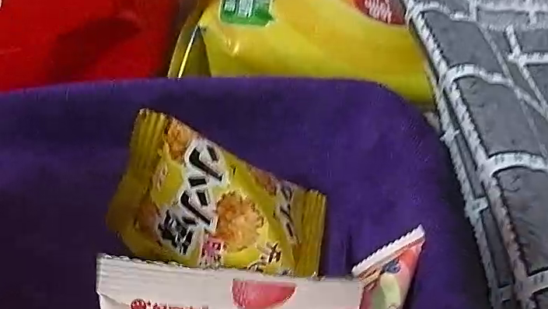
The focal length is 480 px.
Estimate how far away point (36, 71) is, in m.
0.228
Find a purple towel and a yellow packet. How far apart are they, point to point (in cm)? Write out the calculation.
Purple towel: at (7, 182), depth ≈ 22.3 cm
Yellow packet: at (189, 203), depth ≈ 15.3 cm
Offset across the image ≈ 9.7 cm
Depth offset = 22.3 - 15.3 = 7.0 cm
Straight-line distance = √(offset across the image² + depth offset²) = √(9.7² + 7.0²) = 12.0 cm
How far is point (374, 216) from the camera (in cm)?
17.0
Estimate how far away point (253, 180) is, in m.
0.156
